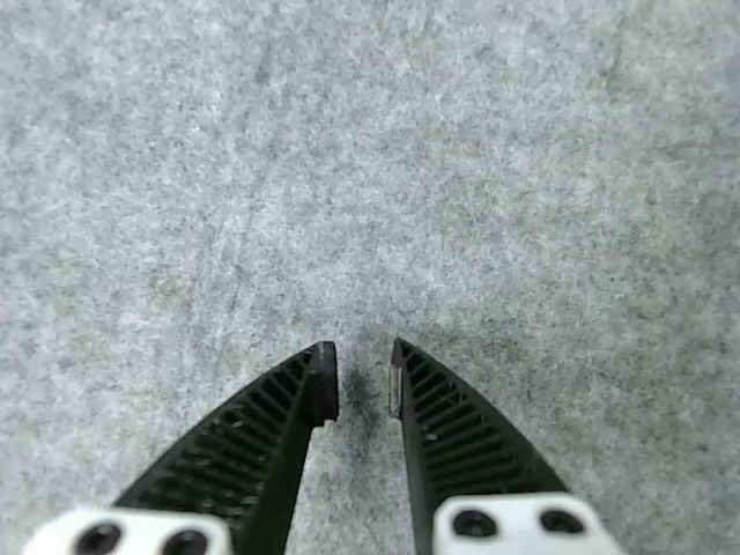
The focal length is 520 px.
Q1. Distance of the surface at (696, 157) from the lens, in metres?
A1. 0.132 m

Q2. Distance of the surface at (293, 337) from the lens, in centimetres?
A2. 14.9 cm

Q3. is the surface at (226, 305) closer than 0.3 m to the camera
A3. yes

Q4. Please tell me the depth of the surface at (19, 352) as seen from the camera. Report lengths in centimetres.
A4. 16.2 cm

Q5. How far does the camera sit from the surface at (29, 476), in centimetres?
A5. 16.0 cm

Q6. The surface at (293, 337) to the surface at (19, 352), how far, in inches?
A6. 3.4 in

